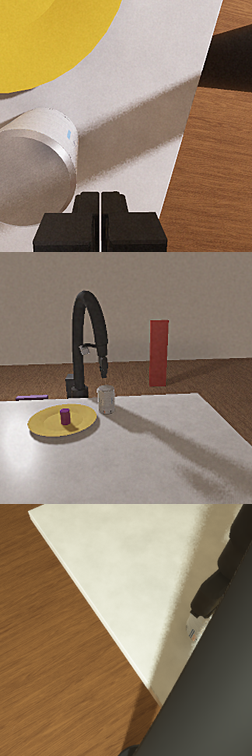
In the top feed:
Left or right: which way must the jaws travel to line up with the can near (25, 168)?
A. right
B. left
B. left
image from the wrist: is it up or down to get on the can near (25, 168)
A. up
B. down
A. up
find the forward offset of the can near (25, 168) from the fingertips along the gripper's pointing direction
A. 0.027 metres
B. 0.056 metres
A. 0.027 metres
